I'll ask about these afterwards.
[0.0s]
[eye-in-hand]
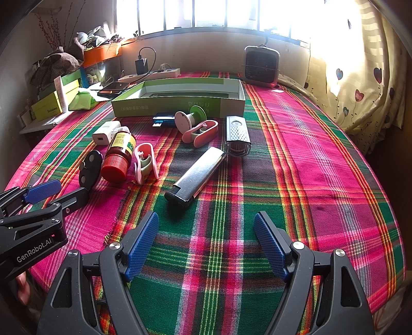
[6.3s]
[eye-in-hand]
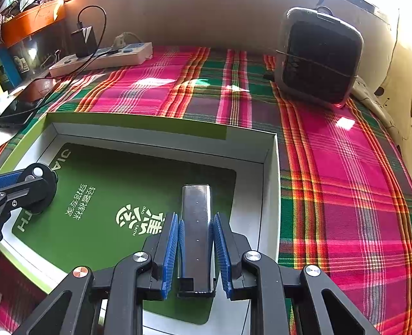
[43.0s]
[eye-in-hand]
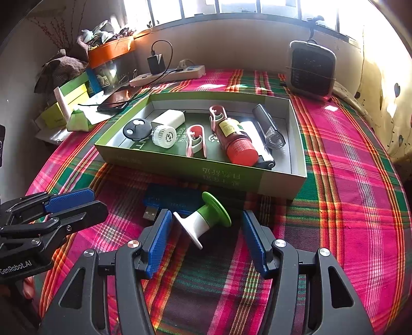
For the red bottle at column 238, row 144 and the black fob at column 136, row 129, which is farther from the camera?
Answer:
the black fob
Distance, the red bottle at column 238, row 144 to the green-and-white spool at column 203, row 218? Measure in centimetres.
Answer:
7.5 cm
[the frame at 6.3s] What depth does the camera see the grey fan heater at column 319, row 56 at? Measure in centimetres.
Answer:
19.1 cm
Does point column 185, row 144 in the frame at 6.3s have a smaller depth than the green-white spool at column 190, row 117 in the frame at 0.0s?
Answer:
yes
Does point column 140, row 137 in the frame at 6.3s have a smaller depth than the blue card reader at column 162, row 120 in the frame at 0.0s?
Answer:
yes
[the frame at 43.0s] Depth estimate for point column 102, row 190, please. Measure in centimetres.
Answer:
16.6 cm
